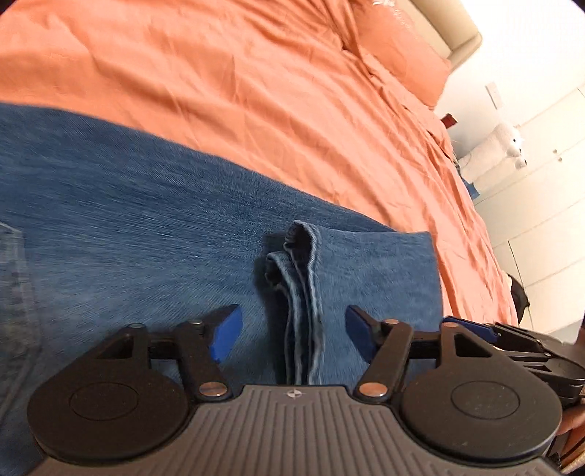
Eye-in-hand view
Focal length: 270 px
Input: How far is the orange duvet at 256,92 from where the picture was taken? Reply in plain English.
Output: 10.1 inches.
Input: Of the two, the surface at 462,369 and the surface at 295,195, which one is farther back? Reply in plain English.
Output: Probably the surface at 295,195.
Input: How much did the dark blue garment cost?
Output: The photo can't tell us what the garment cost.
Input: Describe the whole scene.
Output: A dark blue garment lies partly folded on an orange bed covering. A black gripper fills the bottom edge of the view, and another black device is at the right edge. An orange pillow and a white, soft-looking object are in the blurry background.
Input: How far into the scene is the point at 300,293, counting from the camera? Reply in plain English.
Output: It's about 6.4 inches away.
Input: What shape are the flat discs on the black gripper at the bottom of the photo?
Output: Round
